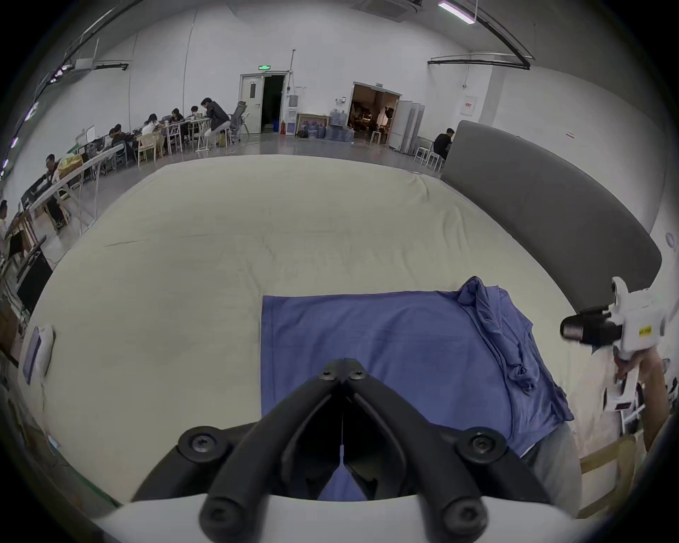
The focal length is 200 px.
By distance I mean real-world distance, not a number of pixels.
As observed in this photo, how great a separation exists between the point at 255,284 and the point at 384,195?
618mm

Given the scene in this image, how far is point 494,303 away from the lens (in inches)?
13.66

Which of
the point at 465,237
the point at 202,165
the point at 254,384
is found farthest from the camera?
the point at 202,165

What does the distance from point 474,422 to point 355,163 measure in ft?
4.184

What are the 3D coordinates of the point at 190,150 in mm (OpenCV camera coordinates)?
(-3453, -2823, 3259)

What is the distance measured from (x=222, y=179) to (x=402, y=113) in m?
6.794

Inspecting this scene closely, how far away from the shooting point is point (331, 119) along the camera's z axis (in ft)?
16.197

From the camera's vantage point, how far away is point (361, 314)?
1.068 feet

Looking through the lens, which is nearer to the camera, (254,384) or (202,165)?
(254,384)

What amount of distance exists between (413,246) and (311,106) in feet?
21.971

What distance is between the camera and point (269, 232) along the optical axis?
45.4 centimetres

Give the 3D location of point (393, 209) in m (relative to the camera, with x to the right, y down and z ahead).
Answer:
(0.184, -0.215, 0.660)

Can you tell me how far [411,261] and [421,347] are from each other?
22.3cm

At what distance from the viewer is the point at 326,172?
0.865 m

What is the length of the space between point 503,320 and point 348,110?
7.077m

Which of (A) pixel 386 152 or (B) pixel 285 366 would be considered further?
(A) pixel 386 152

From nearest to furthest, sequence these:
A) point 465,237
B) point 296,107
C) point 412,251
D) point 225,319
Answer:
point 225,319, point 412,251, point 465,237, point 296,107

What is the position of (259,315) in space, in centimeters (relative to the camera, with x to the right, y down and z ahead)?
(-12.5, 6.8, 29.3)

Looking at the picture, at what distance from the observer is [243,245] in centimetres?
40.8

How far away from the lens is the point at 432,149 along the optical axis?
16.227 ft

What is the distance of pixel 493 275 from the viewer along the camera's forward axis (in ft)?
1.605

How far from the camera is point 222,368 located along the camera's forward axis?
0.728ft
